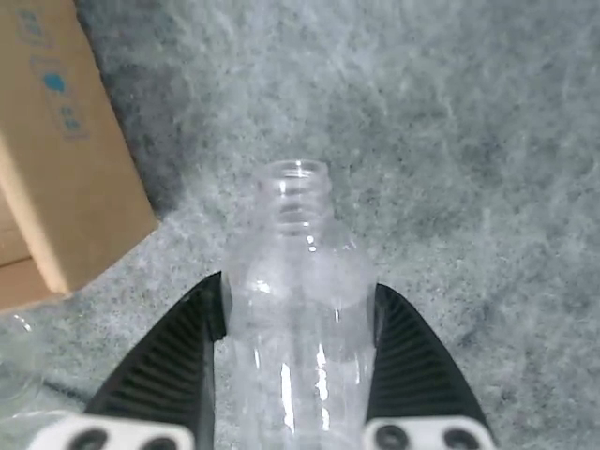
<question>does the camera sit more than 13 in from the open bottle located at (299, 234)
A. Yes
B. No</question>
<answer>B</answer>
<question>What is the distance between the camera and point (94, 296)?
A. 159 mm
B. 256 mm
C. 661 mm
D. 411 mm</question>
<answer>A</answer>
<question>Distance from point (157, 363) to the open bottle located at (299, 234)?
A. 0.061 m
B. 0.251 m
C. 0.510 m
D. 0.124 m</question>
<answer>A</answer>
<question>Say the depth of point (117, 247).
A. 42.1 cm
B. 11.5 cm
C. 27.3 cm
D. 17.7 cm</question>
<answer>B</answer>
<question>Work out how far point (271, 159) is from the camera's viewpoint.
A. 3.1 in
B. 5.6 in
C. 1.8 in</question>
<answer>B</answer>
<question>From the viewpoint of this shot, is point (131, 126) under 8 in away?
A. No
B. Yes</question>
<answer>B</answer>
